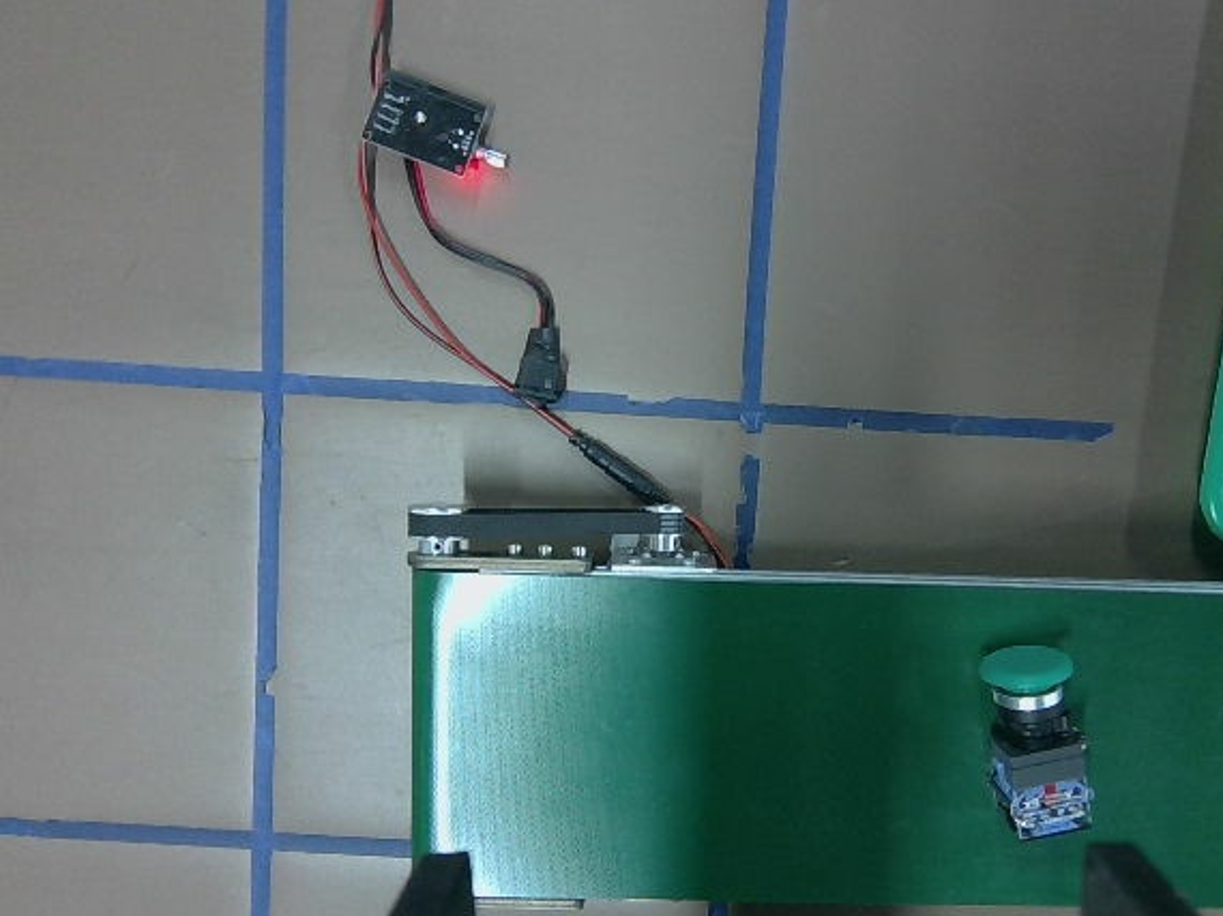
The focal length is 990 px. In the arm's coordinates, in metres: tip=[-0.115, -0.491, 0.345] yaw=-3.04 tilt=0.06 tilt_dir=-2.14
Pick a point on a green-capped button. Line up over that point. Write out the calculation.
Green-capped button: at (1022, 668)
Going straight down, the gripper lands at: (702, 601)
Gap right in the picture: about 0.138 m
Gap up in the picture: about -0.031 m
Picture right, in the arm's axes = (cos(yaw), sin(yaw)) = (cos(-3.04), sin(-3.04)) = (-0.995, -0.101)
Picture up, in the arm's axes = (-sin(yaw), cos(yaw)) = (0.101, -0.995)
Move = gap right * picture right + gap up * picture up = 0.138 * (-0.995, -0.101) + (-0.031) * (0.101, -0.995) = (-0.140, 0.017) m
Target = tip + move = (-0.115, -0.491) + (-0.140, 0.017) = (-0.255, -0.474) m
Distance to move = sqrt((-0.140)^2 + 0.017^2) = 0.141 m
Lined up before the move (within 0.02 m)? 0.141 >= 0.02, so no
